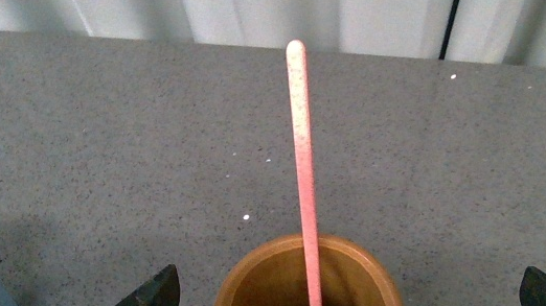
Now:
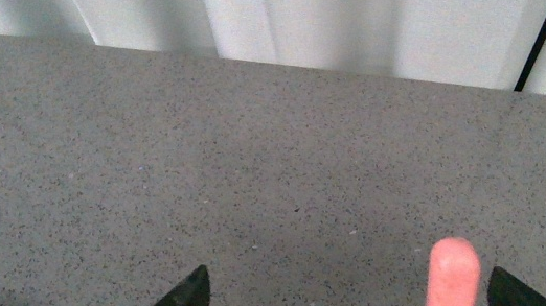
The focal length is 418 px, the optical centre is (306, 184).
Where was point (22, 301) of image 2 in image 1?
[42, 220]
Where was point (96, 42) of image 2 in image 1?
[90, 33]
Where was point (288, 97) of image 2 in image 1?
[252, 67]
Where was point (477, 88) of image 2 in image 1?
[405, 54]
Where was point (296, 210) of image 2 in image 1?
[258, 147]
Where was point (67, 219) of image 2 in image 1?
[74, 163]
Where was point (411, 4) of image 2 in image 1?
out of view
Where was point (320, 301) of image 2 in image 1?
[276, 206]
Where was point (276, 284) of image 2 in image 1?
[243, 197]
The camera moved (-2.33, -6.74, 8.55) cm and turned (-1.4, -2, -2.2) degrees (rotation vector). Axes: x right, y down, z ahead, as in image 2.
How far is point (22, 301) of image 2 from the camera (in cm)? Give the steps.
In image 1: (42, 220)
Lens distortion: small
With the camera's turn undone = (42, 220) rotated by (1.4, 2, 2.2) degrees = (61, 199)
Parallax in y = 199 - 301 = -102 px
Pixels from centre = 199 - 184 = 15 px
Depth = (focal length * move down - pixels from centre * move ahead) / parallax = (418 * (-6.74) - 15 * 8.55) / (-102) = (-2817.32 - 128.25) / (-102) = -2945.57 / (-102) = 28.9 cm
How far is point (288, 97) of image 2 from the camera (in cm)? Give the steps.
In image 1: (252, 67)
Lens distortion: small
With the camera's turn undone = (252, 67) rotated by (1.4, 2, 2.2) degrees = (271, 55)
Parallax in y = 55 - 97 = -42 px
Pixels from centre = 55 - 184 = -129 px
Depth = (focal length * move down - pixels from centre * move ahead) / parallax = (418 * (-6.74) - (-129) * 8.55) / (-42) = (-2817.32 - (-1102.95)) / (-42) = -1714.37 / (-42) = 40.8 cm
